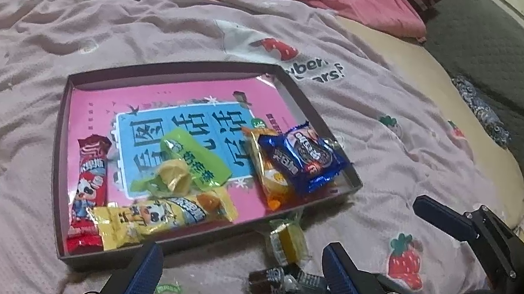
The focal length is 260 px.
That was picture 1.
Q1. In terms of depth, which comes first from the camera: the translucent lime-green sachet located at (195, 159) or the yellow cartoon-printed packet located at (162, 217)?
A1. the yellow cartoon-printed packet

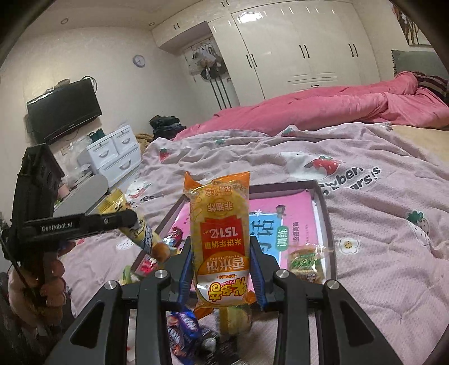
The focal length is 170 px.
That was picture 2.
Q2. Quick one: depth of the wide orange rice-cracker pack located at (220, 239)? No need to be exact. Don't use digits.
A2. ninety-eight millimetres

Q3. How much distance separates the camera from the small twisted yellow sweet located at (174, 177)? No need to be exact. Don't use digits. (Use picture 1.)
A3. two hundred fifteen millimetres

